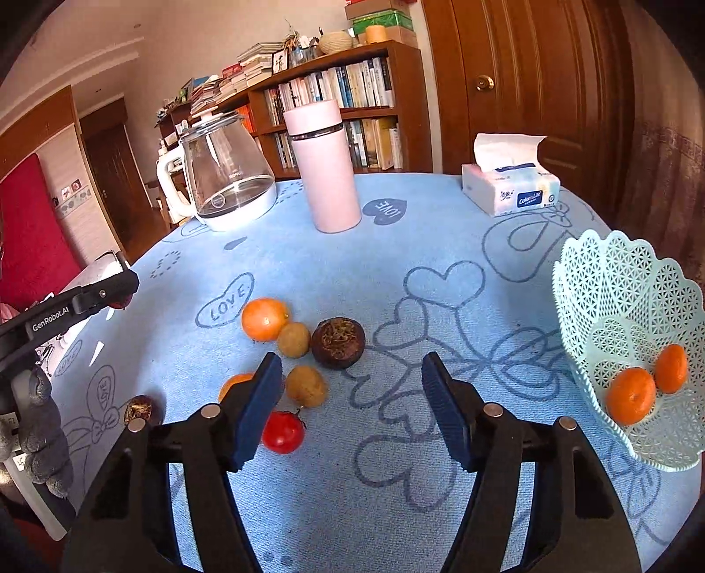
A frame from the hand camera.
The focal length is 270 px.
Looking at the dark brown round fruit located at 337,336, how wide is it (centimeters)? 3.9 cm.
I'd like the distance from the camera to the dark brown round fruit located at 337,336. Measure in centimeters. 18.9 cm.
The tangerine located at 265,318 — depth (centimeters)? 20.8 cm.
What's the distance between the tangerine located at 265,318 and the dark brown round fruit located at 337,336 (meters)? 0.063 m.
